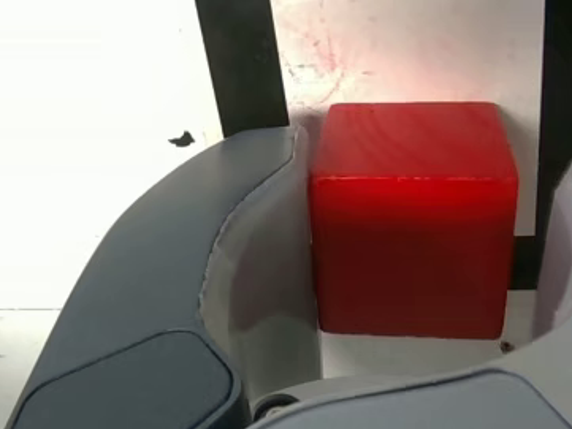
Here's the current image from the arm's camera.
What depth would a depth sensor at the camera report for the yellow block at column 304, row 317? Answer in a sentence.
I can't find the yellow block in this picture.
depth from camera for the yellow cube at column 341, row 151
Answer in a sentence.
This image doesn't seem to have a yellow cube in it.
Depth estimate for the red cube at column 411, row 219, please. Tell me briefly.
Roughly 11.8 cm from the viewpoint.
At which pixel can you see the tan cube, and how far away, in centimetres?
This photo doesn't show any tan cube.
